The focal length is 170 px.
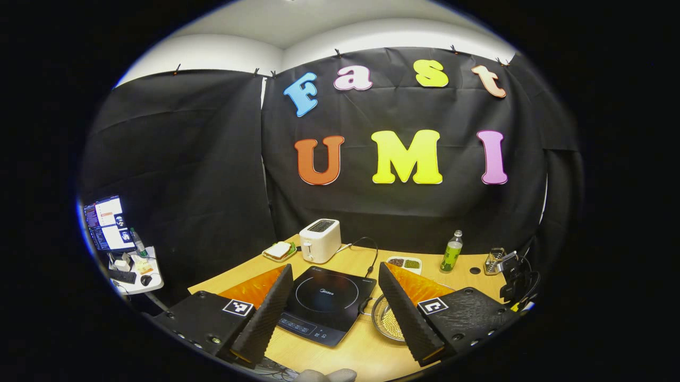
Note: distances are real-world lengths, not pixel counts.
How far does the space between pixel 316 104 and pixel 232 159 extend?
617 mm

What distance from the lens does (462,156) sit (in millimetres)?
614

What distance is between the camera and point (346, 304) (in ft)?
1.246

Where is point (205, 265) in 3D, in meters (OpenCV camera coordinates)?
(-0.804, 0.486, 0.695)

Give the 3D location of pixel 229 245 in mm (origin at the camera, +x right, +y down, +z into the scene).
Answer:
(-670, 357, 836)

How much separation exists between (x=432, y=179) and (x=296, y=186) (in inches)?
29.22

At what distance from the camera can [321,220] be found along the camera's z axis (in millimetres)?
816

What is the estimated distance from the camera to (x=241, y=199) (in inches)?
35.94

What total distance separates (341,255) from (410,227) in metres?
0.369

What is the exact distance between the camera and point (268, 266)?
0.625 metres

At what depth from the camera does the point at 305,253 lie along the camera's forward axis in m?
0.673

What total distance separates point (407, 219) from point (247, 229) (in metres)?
0.931

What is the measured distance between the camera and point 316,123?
2.818 ft

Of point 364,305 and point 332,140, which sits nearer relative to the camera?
point 364,305

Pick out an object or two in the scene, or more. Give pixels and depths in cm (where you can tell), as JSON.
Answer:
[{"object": "monitor", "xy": [108, 231]}, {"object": "pot", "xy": [376, 317], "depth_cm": 32.3}, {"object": "cooktop", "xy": [324, 300], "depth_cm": 40.3}, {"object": "sandwich", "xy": [279, 250], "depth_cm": 70.9}]

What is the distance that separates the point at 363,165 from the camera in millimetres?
811

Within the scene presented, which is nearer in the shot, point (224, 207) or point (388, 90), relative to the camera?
point (388, 90)

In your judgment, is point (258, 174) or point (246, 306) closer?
point (246, 306)
